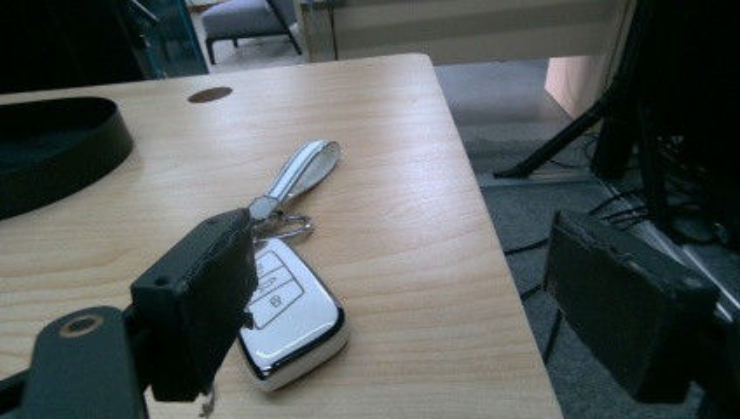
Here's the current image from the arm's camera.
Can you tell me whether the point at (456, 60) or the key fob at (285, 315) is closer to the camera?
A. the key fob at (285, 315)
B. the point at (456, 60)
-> A
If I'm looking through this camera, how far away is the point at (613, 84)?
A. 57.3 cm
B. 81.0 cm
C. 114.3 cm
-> C
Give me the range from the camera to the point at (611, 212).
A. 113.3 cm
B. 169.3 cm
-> A
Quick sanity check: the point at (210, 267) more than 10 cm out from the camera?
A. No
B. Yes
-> A
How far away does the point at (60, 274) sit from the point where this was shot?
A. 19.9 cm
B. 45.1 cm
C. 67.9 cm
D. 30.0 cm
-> A
